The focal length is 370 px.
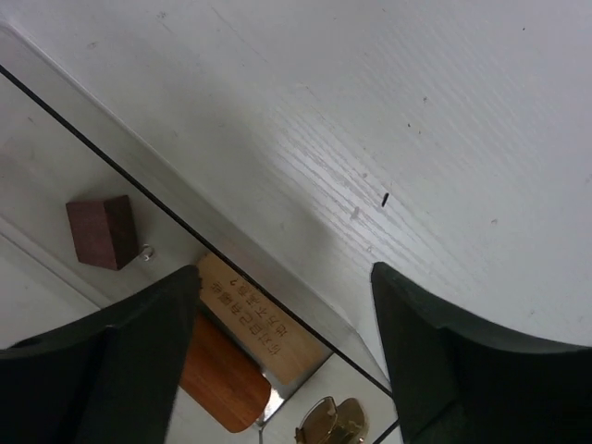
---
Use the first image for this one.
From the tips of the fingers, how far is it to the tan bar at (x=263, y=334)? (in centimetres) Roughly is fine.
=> Looks like 5cm.
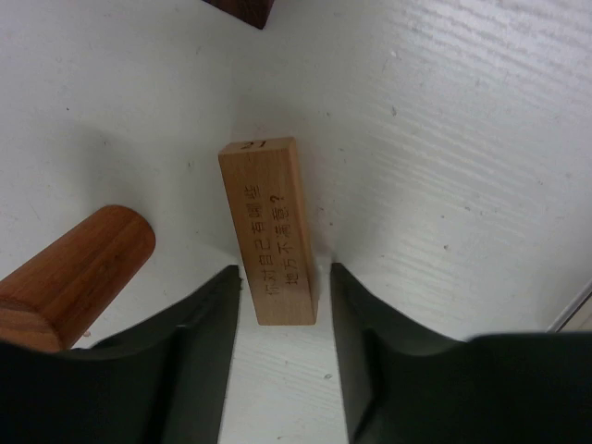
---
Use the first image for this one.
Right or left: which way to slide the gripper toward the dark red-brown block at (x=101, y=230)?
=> The dark red-brown block at (x=101, y=230)? left.
